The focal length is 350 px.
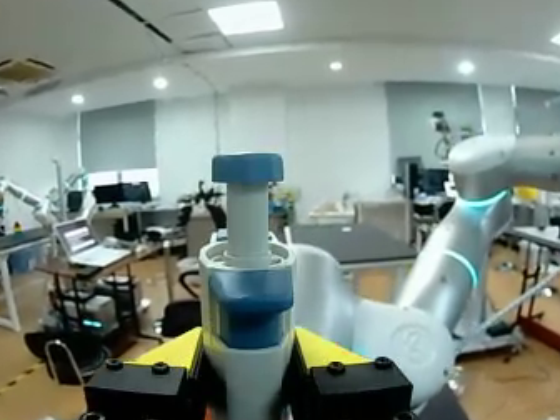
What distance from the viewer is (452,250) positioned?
462mm

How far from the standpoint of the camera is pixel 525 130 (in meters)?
4.919

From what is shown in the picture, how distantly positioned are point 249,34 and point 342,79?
208.2cm

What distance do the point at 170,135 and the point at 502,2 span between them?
493.1 centimetres

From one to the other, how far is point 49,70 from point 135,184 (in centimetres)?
255.3

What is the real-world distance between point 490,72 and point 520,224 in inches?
87.23

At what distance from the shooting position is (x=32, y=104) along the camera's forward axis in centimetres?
422.9

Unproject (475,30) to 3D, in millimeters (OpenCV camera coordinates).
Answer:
(2140, -1861, 3002)

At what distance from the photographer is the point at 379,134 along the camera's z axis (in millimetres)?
5213

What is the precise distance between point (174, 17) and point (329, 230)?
7.318ft

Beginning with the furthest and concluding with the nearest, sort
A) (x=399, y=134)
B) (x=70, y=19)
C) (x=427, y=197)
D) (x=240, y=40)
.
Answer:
(x=399, y=134)
(x=427, y=197)
(x=240, y=40)
(x=70, y=19)

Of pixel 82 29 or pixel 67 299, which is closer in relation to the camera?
pixel 67 299

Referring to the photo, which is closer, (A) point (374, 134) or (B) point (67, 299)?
(B) point (67, 299)

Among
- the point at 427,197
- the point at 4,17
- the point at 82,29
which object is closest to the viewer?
the point at 4,17

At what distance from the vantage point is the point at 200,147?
537.7 cm

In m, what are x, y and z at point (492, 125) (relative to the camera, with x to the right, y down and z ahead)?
(3.604, -1.359, 5.064)

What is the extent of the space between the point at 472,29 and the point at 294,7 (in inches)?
76.09

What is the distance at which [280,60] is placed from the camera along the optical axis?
3995mm

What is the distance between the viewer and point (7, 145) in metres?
4.009

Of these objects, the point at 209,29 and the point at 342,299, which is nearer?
the point at 342,299

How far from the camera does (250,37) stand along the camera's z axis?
11.167 ft

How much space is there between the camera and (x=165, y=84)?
4.516 m

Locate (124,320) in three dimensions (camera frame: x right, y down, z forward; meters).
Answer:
(-1.214, 0.894, 2.516)
